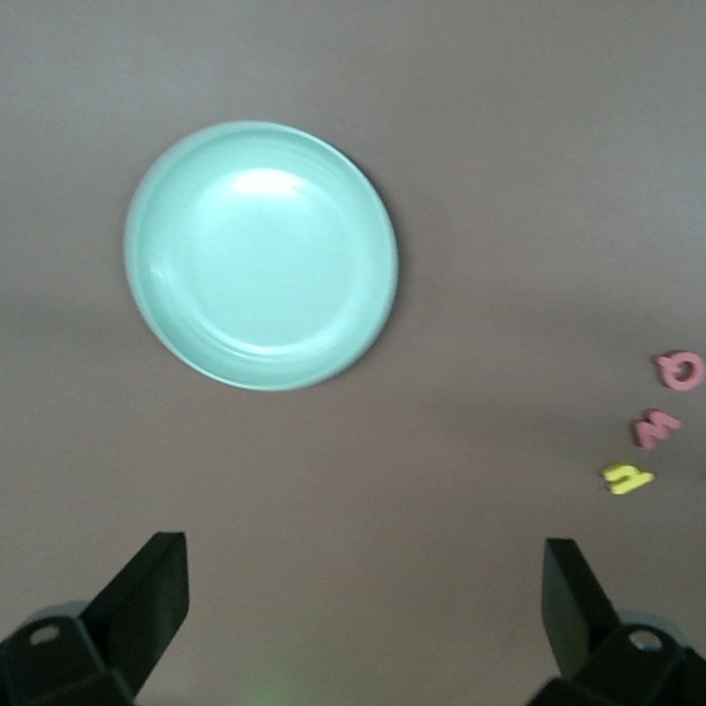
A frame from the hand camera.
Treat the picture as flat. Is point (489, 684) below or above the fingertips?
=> Below.
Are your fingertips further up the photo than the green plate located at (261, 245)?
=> No.
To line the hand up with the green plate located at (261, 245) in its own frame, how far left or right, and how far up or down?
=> Left: 0.102 meters / up: 0.107 meters.
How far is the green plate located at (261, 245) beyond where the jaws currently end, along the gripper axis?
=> 0.315 meters.
